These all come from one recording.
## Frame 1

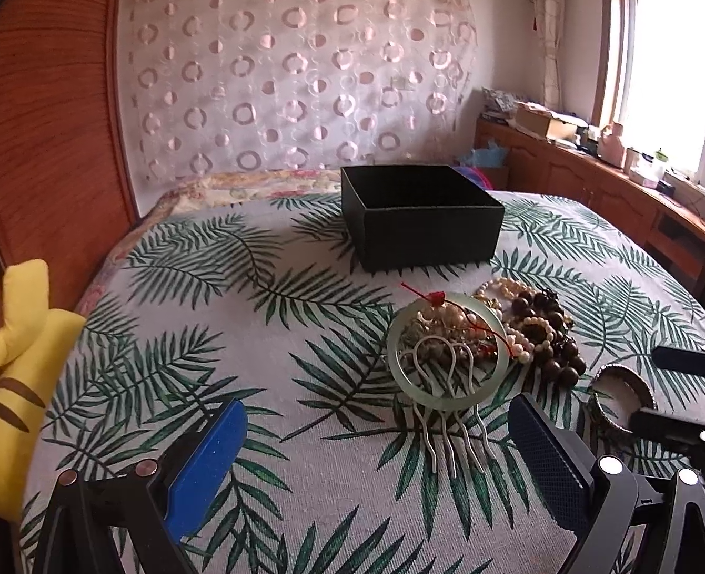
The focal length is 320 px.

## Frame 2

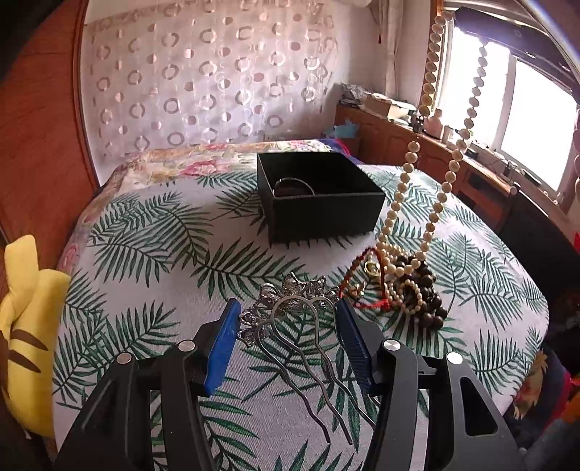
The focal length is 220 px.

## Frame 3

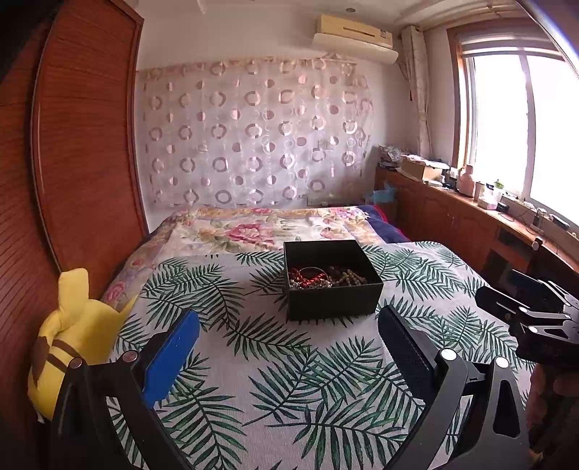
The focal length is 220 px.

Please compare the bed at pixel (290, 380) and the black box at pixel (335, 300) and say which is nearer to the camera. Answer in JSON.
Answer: {"estimate": "bed"}
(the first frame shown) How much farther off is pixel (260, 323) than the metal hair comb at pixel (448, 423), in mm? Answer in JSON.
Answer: {"estimate_mm": 67}
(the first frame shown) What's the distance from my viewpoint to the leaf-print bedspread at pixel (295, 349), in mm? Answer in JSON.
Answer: {"estimate_mm": 204}
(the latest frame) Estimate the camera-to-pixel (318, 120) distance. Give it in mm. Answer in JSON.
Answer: {"estimate_mm": 1860}
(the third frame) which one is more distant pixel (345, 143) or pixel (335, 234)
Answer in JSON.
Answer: {"estimate": "pixel (345, 143)"}
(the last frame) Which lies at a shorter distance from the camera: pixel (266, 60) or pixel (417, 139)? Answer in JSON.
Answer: {"estimate": "pixel (266, 60)"}
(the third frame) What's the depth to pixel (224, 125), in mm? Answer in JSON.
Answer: {"estimate_mm": 1763}
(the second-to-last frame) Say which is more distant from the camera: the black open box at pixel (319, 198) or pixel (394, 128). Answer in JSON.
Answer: {"estimate": "pixel (394, 128)"}
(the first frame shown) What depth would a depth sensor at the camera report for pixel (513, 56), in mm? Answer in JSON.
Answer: {"estimate_mm": 1691}
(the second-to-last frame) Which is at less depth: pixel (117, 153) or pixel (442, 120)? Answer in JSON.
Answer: {"estimate": "pixel (442, 120)"}
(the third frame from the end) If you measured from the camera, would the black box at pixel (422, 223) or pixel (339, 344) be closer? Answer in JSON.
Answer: {"estimate": "pixel (339, 344)"}
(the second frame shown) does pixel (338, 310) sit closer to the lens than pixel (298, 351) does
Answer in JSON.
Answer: {"estimate": true}
